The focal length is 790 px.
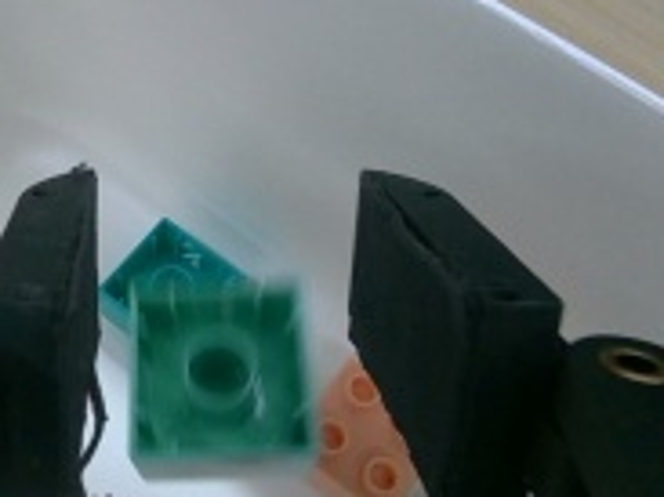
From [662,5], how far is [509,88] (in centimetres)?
21.9

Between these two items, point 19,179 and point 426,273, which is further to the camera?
point 19,179

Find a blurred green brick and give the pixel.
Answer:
[219,382]

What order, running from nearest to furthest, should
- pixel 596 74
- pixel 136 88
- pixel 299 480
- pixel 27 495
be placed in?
pixel 27 495 < pixel 596 74 < pixel 136 88 < pixel 299 480

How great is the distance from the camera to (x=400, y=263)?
0.09 meters

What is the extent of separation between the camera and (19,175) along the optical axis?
9.99 inches

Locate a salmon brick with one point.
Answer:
(361, 440)

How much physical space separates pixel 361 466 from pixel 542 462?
0.486 ft

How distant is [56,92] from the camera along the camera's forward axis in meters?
0.24

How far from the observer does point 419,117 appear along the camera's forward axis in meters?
0.16

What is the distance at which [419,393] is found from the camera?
88 mm

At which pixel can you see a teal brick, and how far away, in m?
(179,266), 0.232 m

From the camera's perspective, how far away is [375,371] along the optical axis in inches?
3.88

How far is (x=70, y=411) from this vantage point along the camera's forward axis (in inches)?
2.97

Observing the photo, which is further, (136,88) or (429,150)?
(136,88)

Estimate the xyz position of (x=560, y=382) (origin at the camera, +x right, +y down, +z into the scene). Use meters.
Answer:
(0.020, 0.012, 0.077)

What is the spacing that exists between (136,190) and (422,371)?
18.9 centimetres

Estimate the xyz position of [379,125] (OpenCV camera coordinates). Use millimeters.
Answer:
(9, -26, 170)

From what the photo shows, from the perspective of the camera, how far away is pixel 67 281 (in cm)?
7.3
